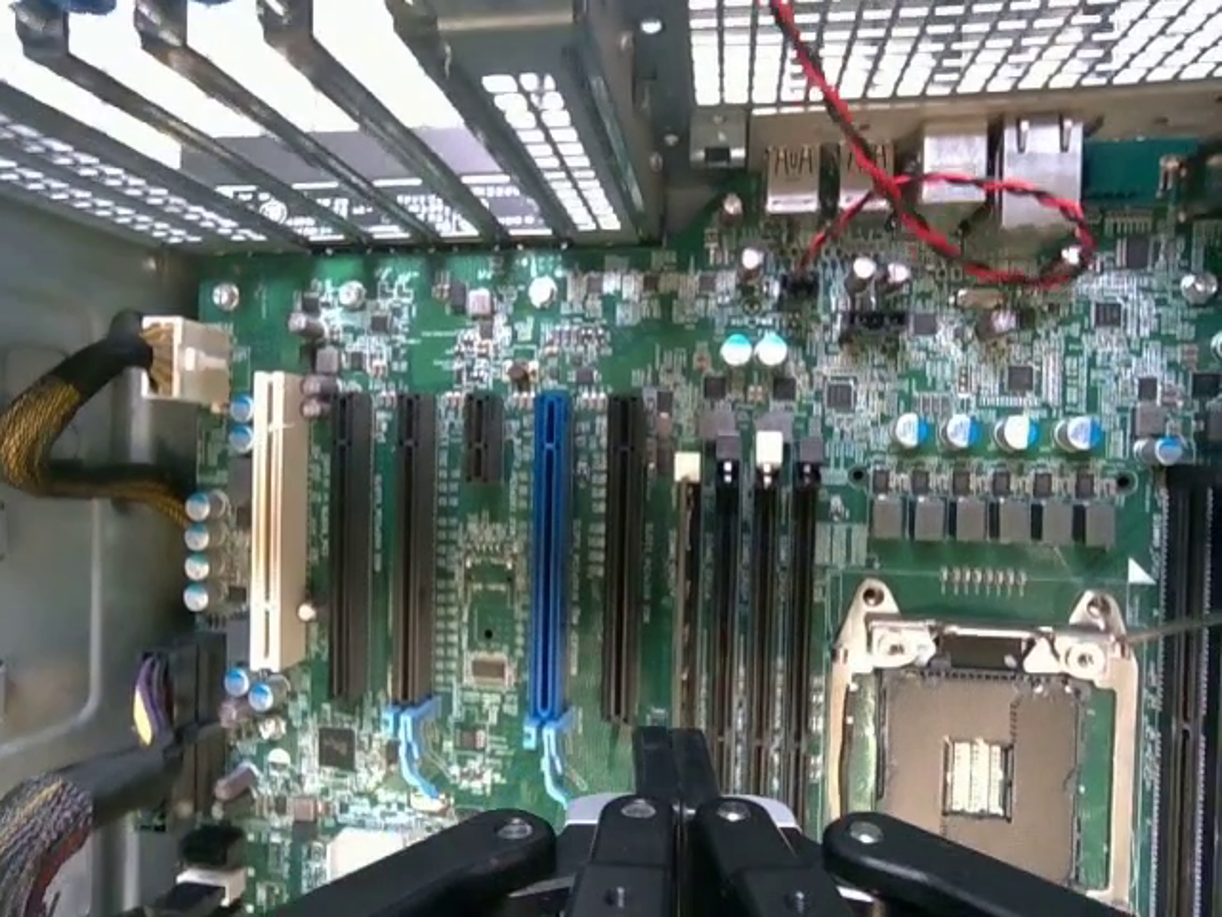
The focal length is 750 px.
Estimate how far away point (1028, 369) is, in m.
0.196
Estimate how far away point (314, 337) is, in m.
0.223
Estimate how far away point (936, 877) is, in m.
0.091
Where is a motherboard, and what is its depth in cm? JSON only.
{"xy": [846, 514], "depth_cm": 20.4}
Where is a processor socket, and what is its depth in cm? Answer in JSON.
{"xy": [957, 721], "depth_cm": 19.8}
